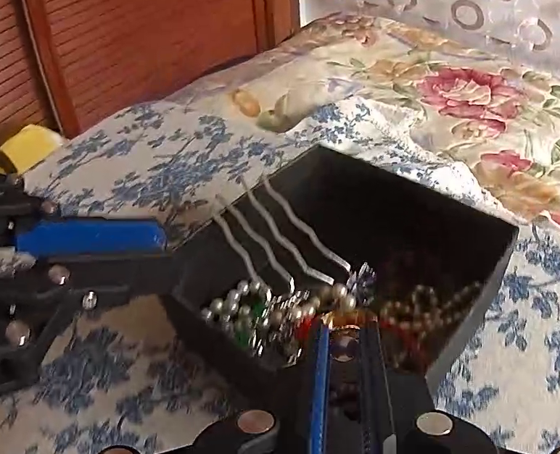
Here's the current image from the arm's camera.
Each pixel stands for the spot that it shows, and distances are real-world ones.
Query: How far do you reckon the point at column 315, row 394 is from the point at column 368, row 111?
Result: 86.6 cm
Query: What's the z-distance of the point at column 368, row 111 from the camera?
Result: 89.1 cm
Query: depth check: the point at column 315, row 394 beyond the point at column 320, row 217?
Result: no
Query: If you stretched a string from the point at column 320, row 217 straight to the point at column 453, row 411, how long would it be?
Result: 13.8 cm
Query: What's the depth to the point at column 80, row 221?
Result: 15.4 cm
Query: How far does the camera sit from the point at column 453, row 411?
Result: 18.7 cm
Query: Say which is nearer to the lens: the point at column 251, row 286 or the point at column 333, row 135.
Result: the point at column 251, row 286
